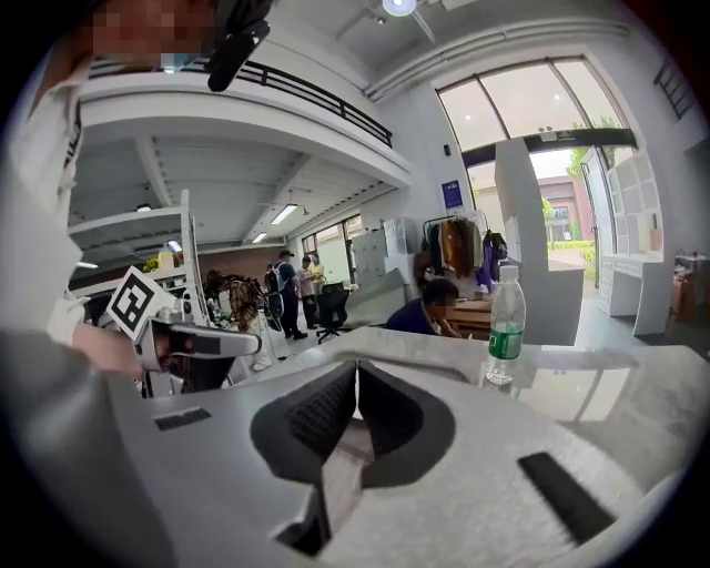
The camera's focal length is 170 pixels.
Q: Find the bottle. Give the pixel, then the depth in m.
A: (504, 328), 0.2 m
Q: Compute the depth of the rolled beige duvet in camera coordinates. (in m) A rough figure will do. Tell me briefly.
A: I don't see the rolled beige duvet anywhere in the frame.
